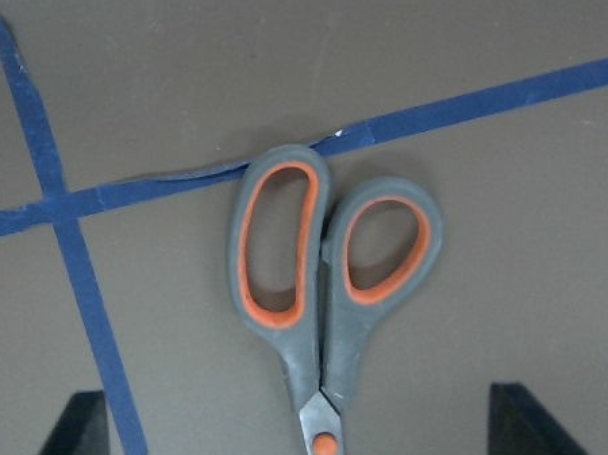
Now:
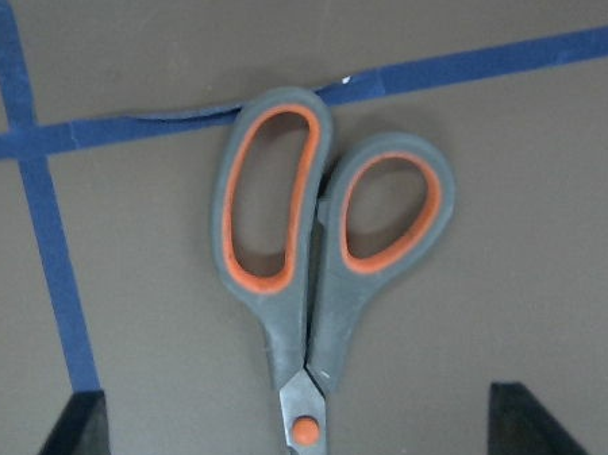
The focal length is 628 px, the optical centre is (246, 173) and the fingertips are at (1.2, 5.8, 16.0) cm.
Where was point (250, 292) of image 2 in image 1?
[267, 327]
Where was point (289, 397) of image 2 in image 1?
[308, 417]
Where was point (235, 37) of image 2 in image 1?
[238, 102]
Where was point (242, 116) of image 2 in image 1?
[249, 174]
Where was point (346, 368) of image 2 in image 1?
[357, 388]
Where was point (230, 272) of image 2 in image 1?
[248, 310]
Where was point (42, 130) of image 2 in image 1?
[72, 196]
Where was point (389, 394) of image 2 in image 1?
[398, 407]
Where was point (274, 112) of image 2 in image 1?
[277, 169]
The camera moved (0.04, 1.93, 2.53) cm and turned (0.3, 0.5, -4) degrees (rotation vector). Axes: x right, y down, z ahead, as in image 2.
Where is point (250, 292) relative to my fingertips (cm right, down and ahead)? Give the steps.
In image 1: (267, 327)
Lens distortion: small
Corrected for the turn = (267, 327) rotated by (-0.3, -0.5, 4) degrees = (251, 331)
Disparity in y = 331 − 292 = 39 px
Pixels from centre = 331 − 173 = 158 px
Depth = (focal length × move down − pixels from centre × move ahead) ÷ disparity = (628 × 1.93 − 158 × 2.53) ÷ 39 = (1212.04 − 399.74) ÷ 39 = 812.3 ÷ 39 = 20.8 cm
Right of the camera = (x − centre x) × depth ÷ focal length = (250 − 246) × 20.8 ÷ 628 = 0.1 cm
Down from the camera = (y − centre y) × depth ÷ focal length = (292 − 173) × 20.8 ÷ 628 = 3.9 cm
From the fingertips = (right, down, depth) − fingertips = (0.1, 3.9, 20.8) − (1.2, 5.8, 16.0) = (-1.1, -1.9, 4.8) cm
Is that point where the fingertips would close? no
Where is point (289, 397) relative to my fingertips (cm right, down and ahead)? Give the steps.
In image 1: (308, 417)
Lens distortion: small
Corrected for the turn = (308, 417) rotated by (-0.3, -0.5, 4) degrees = (285, 424)
Disparity in y = 424 − 397 = 27 px
Pixels from centre = 424 − 173 = 251 px
Depth = (focal length × move down − pixels from centre × move ahead) ÷ disparity = (628 × 1.93 − 251 × 2.53) ÷ 27 = (1212.04 − 635.03) ÷ 27 = 577.01 ÷ 27 = 21.4 cm
Right of the camera = (x − centre x) × depth ÷ focal length = (289 − 246) × 21.4 ÷ 628 = 1.5 cm
Down from the camera = (y − centre y) × depth ÷ focal length = (397 − 173) × 21.4 ÷ 628 = 7.6 cm
From the fingertips = (right, down, depth) − fingertips = (1.5, 7.6, 21.4) − (1.2, 5.8, 16.0) = (0.3, 1.8, 5.4) cm
Is that point where the fingertips would close? no
